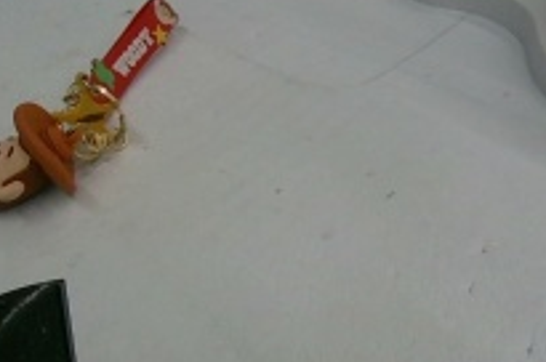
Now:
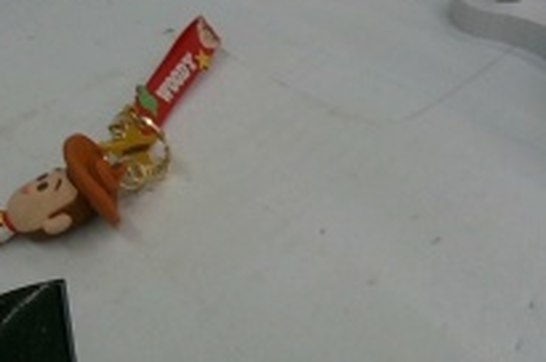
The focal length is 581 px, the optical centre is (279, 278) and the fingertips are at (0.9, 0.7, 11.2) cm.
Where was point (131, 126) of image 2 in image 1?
[85, 94]
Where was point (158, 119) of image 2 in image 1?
[114, 92]
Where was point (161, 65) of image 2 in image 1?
[118, 40]
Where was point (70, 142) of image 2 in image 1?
[21, 110]
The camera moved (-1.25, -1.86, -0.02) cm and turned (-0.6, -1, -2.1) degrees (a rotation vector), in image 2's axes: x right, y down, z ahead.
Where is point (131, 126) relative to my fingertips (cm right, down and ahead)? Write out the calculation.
In image 1: (85, 94)
Lens distortion: small
Corrected for the turn = (85, 94) rotated by (0.6, 1, 2.1) degrees = (103, 82)
Shift in y = 82 - 126 = -44 px
Pixels from centre = 82 - 278 = -196 px
Depth = (focal length * move down - pixels from centre * move ahead) / shift = (581 * (-1.86) - (-196) * (-0.02)) / (-44) = (-1080.66 - 3.92) / (-44) = -1084.58 / (-44) = 24.6 cm
Right of the camera = (x - centre x) * depth / focal length = (131 - 279) * 24.6 / 581 = -6.3 cm
Down from the camera = (y - centre y) * depth / focal length = (126 - 278) * 24.6 / 581 = -6.4 cm
From the fingertips = (right, down, depth) - fingertips = (-6.3, -6.4, 24.6) - (0.9, 0.7, 11.2) = (-7.2, -7.1, 13.4) cm
Between the fingers? no
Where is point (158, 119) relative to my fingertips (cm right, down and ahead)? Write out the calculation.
In image 1: (114, 92)
Lens distortion: small
Corrected for the turn = (114, 92) rotated by (0.6, 1, 2.1) degrees = (131, 80)
Shift in y = 80 - 119 = -39 px
Pixels from centre = 80 - 278 = -198 px
Depth = (focal length * move down - pixels from centre * move ahead) / shift = (581 * (-1.86) - (-198) * (-0.02)) / (-39) = (-1080.66 - 3.96) / (-39) = -1084.62 / (-39) = 27.8 cm
Right of the camera = (x - centre x) * depth / focal length = (158 - 279) * 27.8 / 581 = -5.8 cm
Down from the camera = (y - centre y) * depth / focal length = (119 - 278) * 27.8 / 581 = -7.6 cm
From the fingertips = (right, down, depth) - fingertips = (-5.8, -7.6, 27.8) - (0.9, 0.7, 11.2) = (-6.7, -8.3, 16.6) cm
Between the fingers? no
